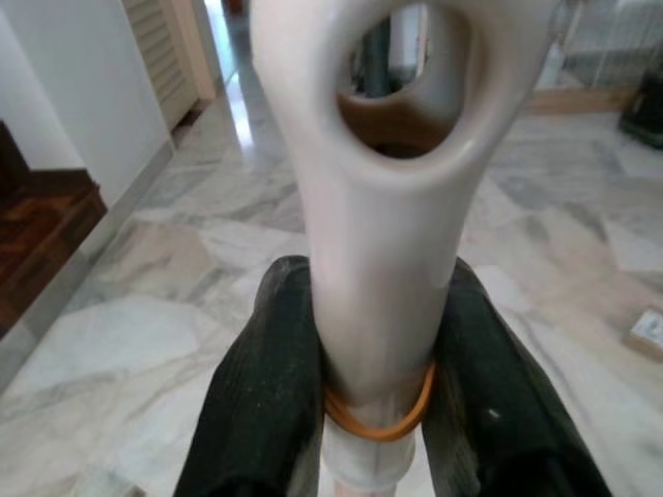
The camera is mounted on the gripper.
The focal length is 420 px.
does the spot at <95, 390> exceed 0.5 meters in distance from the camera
Yep
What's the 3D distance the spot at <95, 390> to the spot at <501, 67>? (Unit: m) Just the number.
1.134
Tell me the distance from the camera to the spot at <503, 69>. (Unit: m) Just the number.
0.065
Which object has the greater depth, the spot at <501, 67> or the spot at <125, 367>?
spot at <125, 367>
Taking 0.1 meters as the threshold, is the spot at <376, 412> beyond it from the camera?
Nope
